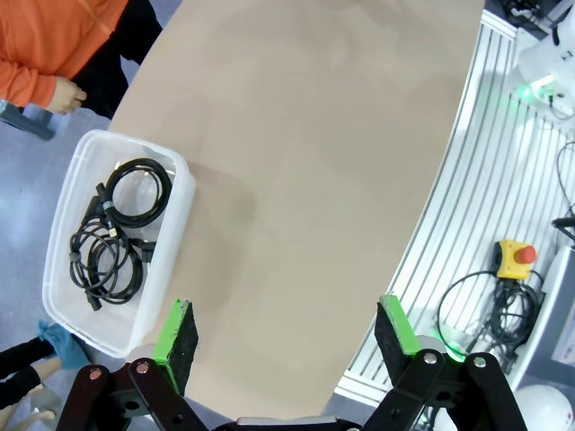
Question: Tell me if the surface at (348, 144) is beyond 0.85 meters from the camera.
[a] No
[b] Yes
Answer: [a]

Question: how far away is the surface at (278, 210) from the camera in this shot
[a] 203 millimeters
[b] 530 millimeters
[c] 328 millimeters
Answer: [b]

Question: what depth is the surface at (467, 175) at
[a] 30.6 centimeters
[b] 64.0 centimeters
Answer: [b]

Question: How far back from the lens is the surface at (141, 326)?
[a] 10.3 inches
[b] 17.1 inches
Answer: [b]

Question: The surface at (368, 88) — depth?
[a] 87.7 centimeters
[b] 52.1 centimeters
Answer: [b]

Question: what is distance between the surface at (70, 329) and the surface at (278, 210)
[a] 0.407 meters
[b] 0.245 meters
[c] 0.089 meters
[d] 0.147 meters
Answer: [a]

